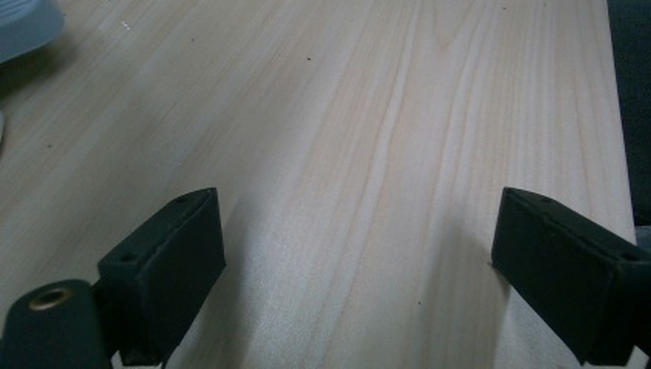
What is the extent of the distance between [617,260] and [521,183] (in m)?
0.07

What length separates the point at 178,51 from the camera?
144mm

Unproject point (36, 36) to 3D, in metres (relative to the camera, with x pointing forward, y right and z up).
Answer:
(0.113, -0.099, 0.051)

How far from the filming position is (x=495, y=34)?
15.2cm

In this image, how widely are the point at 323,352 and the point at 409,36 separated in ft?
0.44

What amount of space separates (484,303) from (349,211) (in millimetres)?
48

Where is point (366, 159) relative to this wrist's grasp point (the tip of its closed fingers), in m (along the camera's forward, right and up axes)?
(0.006, 0.005, 0.017)

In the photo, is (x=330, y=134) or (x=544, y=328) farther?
(x=330, y=134)

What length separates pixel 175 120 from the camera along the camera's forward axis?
127 millimetres

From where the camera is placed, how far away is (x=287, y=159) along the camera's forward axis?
0.391ft

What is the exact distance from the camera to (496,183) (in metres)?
0.12

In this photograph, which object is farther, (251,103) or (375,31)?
(375,31)

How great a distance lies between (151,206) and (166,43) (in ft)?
0.26

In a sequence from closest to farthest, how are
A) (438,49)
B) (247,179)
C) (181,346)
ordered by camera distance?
(181,346) → (247,179) → (438,49)

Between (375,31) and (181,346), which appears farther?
(375,31)

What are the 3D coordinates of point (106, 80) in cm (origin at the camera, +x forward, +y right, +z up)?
(13.6, -9.0, 4.3)

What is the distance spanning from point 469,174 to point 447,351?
2.30 inches

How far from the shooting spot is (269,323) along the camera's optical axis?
93mm

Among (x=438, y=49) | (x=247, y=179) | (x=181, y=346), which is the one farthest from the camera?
(x=438, y=49)

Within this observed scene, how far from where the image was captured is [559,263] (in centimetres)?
6.3

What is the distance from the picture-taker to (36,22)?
112 mm

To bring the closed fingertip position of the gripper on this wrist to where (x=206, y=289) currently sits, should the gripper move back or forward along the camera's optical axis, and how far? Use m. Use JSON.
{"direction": "back", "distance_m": 0.022}

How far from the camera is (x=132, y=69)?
0.455ft

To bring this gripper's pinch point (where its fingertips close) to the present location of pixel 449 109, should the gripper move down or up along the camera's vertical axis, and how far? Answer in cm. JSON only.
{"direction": "up", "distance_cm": 3.7}

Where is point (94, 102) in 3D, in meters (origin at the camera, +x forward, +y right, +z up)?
(0.130, -0.091, 0.033)

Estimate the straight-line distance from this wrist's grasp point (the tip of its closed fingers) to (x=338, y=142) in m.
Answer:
0.03

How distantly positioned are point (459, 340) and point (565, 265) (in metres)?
0.04
